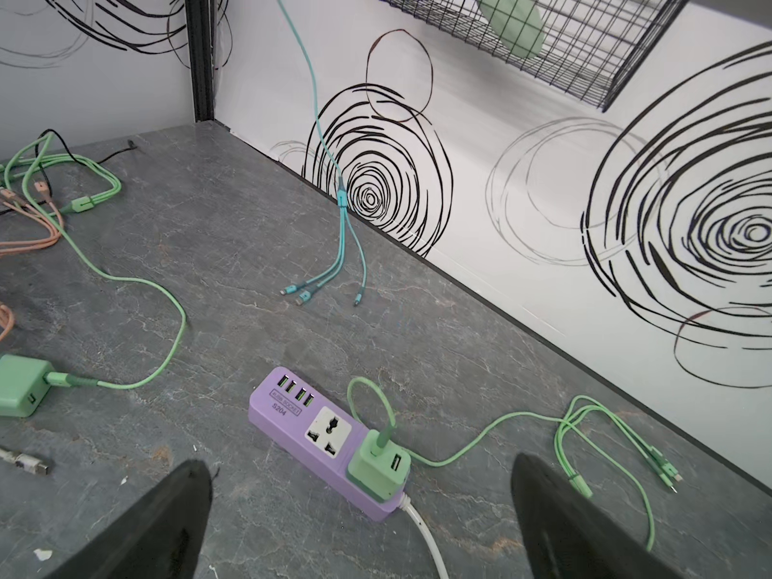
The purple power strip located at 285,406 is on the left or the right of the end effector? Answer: left
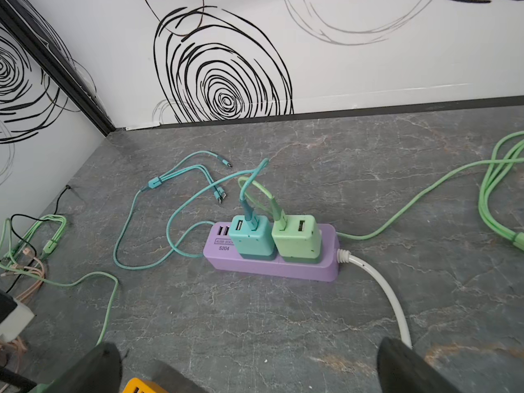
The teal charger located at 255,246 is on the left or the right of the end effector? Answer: right
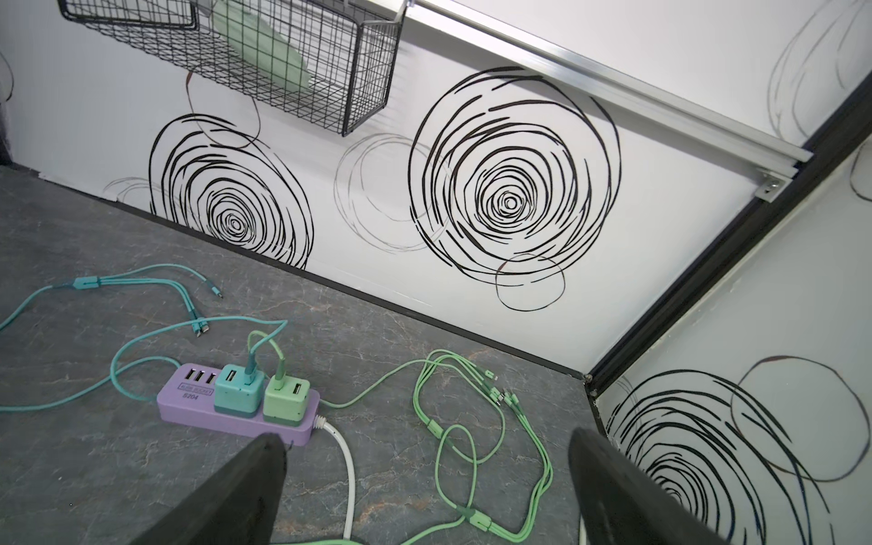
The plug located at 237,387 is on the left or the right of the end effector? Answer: left
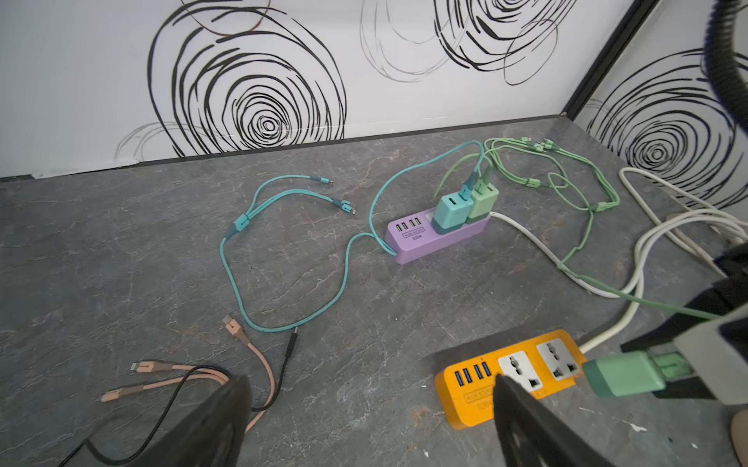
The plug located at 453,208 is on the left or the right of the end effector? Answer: right
